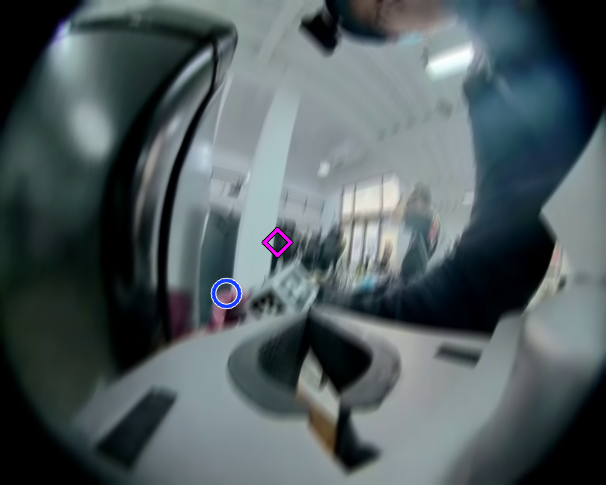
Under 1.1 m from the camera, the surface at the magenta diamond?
no
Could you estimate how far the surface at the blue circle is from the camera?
The surface at the blue circle sits about 0.25 m away.
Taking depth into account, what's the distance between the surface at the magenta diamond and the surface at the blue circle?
Somewhere around 1.85 m.
